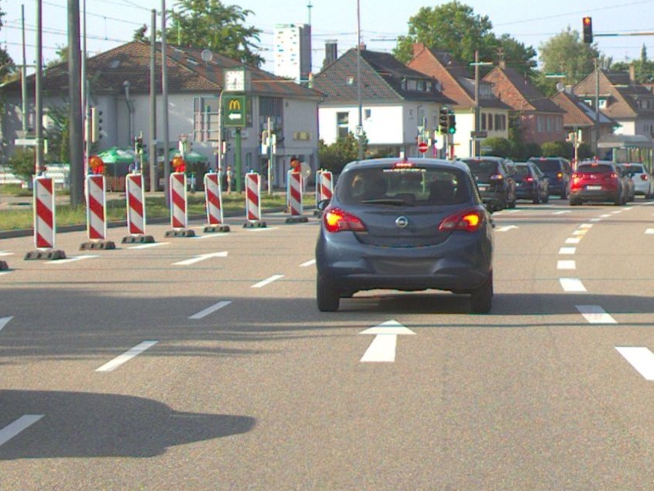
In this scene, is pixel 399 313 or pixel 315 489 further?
pixel 399 313

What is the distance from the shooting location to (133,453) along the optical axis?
13320 mm

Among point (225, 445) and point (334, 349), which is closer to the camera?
point (225, 445)

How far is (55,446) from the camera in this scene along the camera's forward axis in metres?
13.6

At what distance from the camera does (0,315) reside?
24.1 meters

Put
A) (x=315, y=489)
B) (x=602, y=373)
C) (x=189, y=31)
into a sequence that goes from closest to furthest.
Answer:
(x=315, y=489) → (x=602, y=373) → (x=189, y=31)

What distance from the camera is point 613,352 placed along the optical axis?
19849 mm

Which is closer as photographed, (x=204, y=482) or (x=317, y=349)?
(x=204, y=482)

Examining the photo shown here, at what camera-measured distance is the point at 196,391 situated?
658 inches

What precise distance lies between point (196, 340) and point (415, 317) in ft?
11.7

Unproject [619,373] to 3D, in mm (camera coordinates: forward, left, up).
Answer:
(18130, -2024, -875)

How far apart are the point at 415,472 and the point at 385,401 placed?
350 cm

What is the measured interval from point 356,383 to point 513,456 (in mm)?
4130

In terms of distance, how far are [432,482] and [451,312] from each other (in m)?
12.5

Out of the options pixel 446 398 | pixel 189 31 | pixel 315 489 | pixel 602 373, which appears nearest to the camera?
pixel 315 489

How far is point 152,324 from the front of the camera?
2284 centimetres

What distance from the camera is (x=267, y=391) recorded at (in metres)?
16.7

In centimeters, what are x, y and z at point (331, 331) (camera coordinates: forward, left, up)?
(2230, -4, -72)

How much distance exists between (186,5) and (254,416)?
5364 centimetres

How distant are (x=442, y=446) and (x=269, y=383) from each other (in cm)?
384

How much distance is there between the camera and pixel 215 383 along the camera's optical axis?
17.3m

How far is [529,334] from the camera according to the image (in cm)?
2185

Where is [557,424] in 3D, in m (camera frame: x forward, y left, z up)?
(14.87, -1.30, -1.01)
